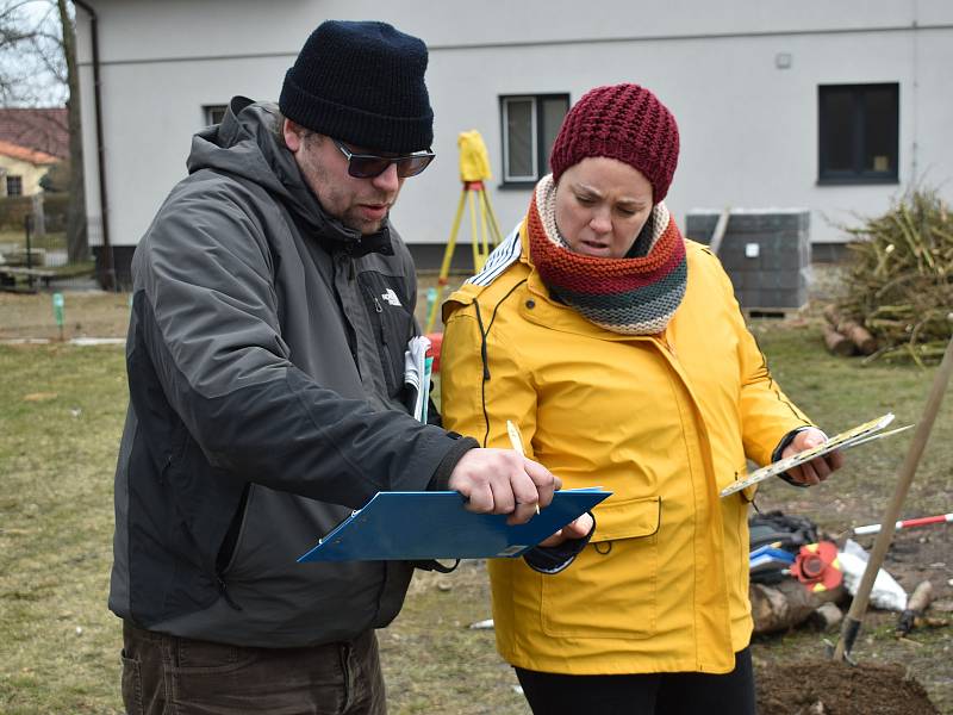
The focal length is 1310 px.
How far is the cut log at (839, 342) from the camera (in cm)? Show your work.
Opposite edges: (822, 330), (855, 350)
Actual size ≈ 34.5 cm
Size in pixels = √((855 - 822)² + (350 - 330)²) = 39 px
Depth = focal length × actual size / size in pixels = 1310 × 34.5 / 39 = 1158.8 cm
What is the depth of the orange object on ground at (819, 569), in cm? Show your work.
Opposite edges: (790, 574), (843, 574)
Actual size ≈ 20.6 cm
Size in pixels = 843 - 790 = 53 px
Depth = focal length × actual size / size in pixels = 1310 × 20.6 / 53 = 509.2 cm
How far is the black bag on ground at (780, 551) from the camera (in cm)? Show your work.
Opposite edges: (775, 510), (775, 582)
Actual size ≈ 29.6 cm
Size in pixels = 582 - 510 = 72 px
Depth = focal length × actual size / size in pixels = 1310 × 29.6 / 72 = 538.6 cm
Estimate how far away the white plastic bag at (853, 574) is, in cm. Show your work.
Opposite edges: (839, 549), (902, 611)
Actual size ≈ 35.1 cm
Size in pixels = √((902 - 839)² + (611 - 549)²) = 88 px
Depth = focal length × actual size / size in pixels = 1310 × 35.1 / 88 = 522.5 cm
